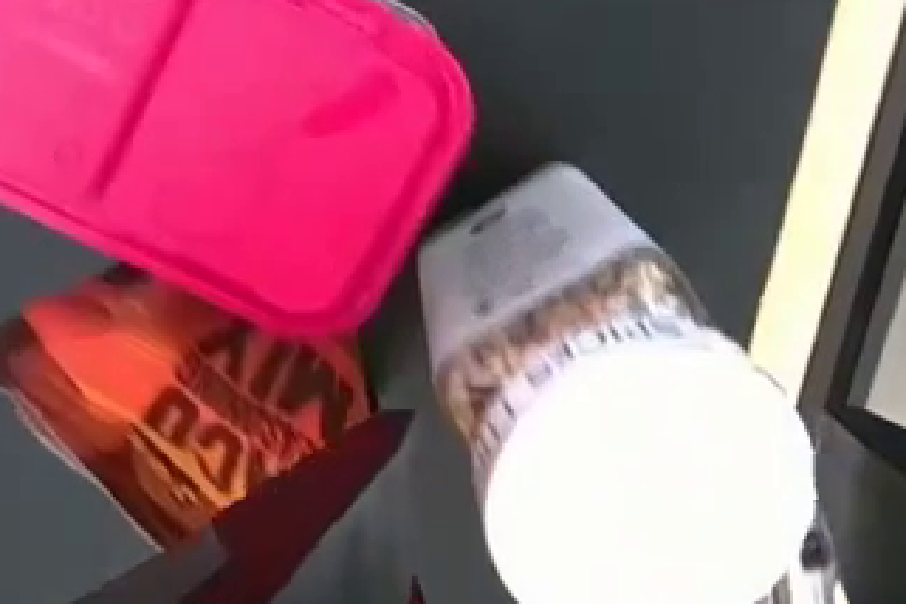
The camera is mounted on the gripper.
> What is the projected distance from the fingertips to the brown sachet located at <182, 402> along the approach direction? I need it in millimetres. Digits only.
23
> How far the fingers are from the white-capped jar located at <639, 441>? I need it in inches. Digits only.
0.3
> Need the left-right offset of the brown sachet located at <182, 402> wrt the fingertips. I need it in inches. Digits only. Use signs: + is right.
-2.4
